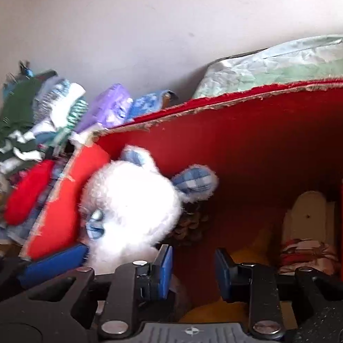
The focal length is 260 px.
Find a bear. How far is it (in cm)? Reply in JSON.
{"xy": [130, 205], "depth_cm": 17.2}
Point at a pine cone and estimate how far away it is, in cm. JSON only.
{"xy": [193, 226], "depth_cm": 23.5}
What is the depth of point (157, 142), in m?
0.206
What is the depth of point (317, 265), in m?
0.154
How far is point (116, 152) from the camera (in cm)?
23.0
